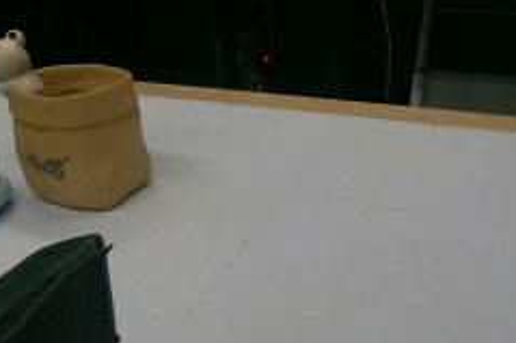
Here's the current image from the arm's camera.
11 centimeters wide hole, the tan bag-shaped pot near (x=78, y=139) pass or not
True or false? true
